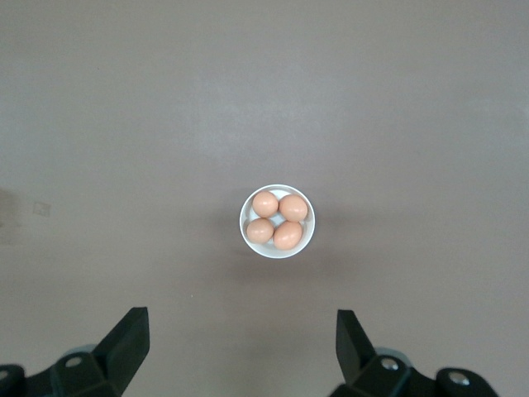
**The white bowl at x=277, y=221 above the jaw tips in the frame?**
yes

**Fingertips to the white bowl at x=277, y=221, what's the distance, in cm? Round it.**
37 centimeters

